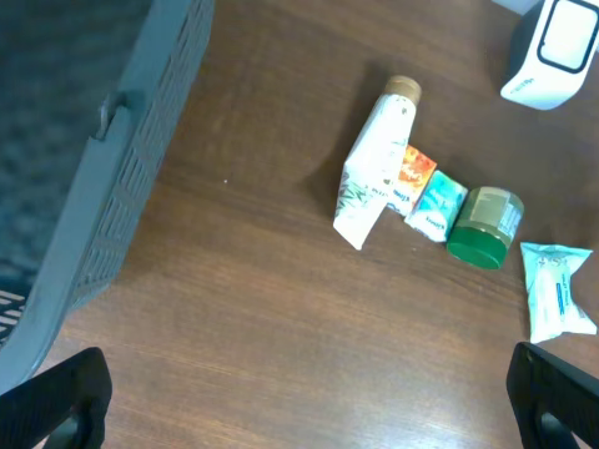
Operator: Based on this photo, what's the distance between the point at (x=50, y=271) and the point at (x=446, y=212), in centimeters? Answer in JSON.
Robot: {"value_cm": 41.9}
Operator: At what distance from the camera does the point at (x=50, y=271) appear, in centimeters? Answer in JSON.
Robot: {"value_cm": 18.7}
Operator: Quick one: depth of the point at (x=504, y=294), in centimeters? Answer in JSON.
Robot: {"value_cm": 51.9}
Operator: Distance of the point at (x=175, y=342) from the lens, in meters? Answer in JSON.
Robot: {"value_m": 0.442}
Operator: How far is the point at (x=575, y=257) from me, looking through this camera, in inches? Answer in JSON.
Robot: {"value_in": 21.0}
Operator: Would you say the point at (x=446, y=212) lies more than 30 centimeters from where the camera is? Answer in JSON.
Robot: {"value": true}
